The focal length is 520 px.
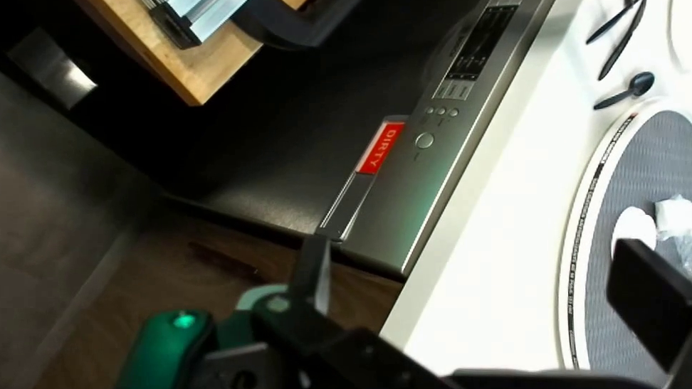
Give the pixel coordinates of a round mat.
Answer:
(602, 312)

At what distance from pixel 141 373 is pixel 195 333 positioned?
14 mm

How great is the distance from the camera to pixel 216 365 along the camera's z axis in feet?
0.358

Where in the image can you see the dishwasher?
(401, 193)

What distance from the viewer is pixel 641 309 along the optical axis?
0.454 ft

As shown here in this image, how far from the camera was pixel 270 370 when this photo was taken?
0.115m

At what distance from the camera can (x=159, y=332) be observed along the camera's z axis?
0.346 feet

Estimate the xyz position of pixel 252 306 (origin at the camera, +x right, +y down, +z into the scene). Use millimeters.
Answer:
(-21, 25, 117)

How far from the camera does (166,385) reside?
9.0 centimetres

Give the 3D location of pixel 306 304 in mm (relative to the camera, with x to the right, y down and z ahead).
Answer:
(-9, 25, 118)

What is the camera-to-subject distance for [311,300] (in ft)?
0.404

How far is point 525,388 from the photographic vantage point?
92 mm

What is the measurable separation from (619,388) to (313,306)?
6.3cm

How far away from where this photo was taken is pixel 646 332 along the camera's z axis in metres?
0.136

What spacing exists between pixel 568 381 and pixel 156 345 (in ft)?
0.252
